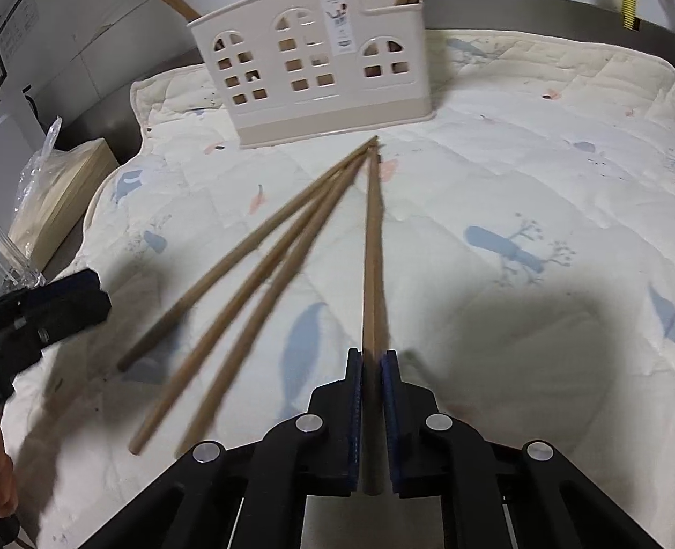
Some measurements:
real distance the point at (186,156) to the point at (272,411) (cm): 31.2
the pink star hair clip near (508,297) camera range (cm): Not in view.
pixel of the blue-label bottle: Can't see any blue-label bottle.
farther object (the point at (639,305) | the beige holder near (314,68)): beige holder near (314,68)
